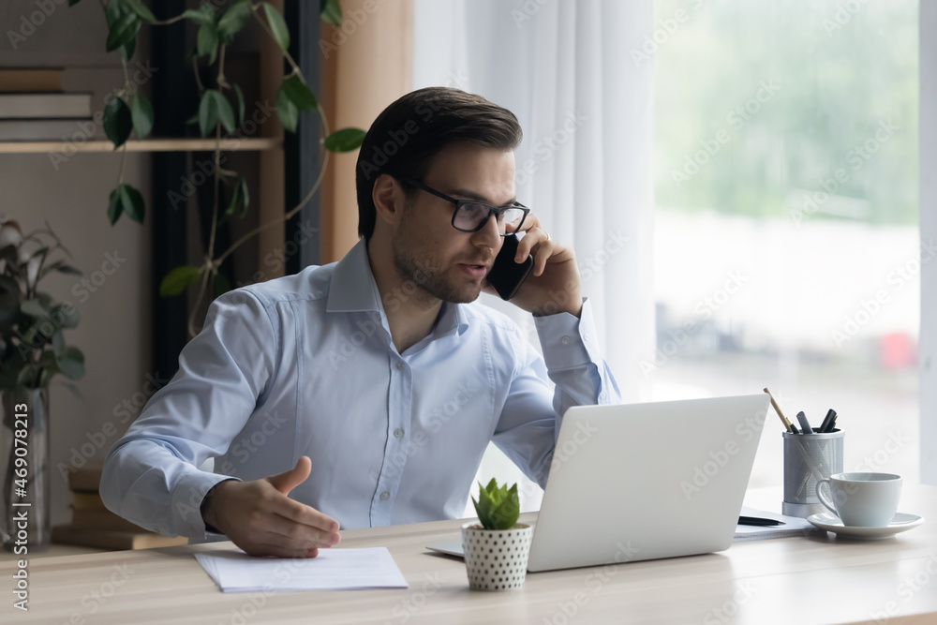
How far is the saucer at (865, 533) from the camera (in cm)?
363.7
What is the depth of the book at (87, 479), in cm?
458.5
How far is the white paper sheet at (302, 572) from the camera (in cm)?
343.4
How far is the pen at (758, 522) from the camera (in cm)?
371.0
